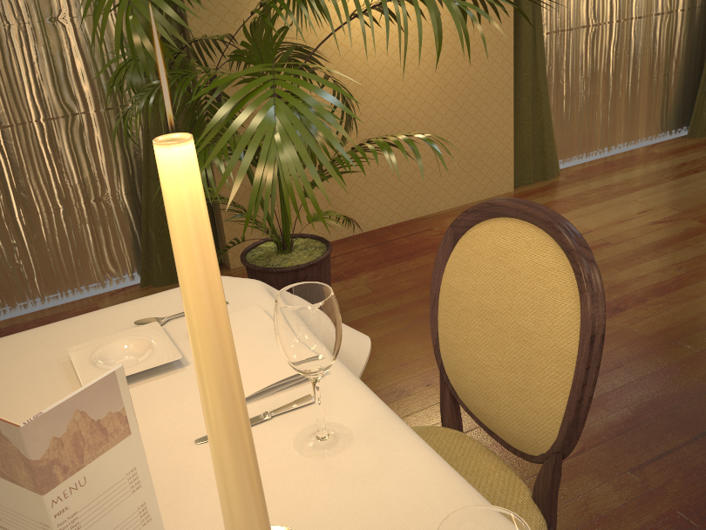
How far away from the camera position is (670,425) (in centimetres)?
223

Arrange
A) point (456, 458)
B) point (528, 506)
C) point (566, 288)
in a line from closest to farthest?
point (566, 288) < point (528, 506) < point (456, 458)

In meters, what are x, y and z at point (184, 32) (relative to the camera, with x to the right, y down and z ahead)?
(-0.69, -0.96, 3.24)

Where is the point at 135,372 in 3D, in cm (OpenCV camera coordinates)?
(-35, 17, 125)

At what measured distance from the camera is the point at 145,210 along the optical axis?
339 centimetres

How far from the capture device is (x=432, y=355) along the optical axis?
2.72m

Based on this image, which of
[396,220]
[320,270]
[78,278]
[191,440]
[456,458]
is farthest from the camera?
[396,220]

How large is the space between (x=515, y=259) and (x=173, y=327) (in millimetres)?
634

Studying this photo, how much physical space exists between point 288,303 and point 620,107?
414cm

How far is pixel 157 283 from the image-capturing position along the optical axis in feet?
11.4

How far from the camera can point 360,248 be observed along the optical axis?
3681mm

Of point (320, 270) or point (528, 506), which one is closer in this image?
point (528, 506)

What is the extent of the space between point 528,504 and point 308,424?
469mm

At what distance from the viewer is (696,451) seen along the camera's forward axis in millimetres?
2113

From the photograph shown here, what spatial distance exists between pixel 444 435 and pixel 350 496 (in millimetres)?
582

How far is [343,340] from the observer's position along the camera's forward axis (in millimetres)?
1657

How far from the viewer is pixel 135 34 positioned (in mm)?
2073

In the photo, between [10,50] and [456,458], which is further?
[10,50]

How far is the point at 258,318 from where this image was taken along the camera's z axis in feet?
4.57

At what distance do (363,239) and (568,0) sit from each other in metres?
1.80

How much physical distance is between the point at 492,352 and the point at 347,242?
2425mm

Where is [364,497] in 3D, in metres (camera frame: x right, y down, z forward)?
(0.01, 0.29, 0.96)
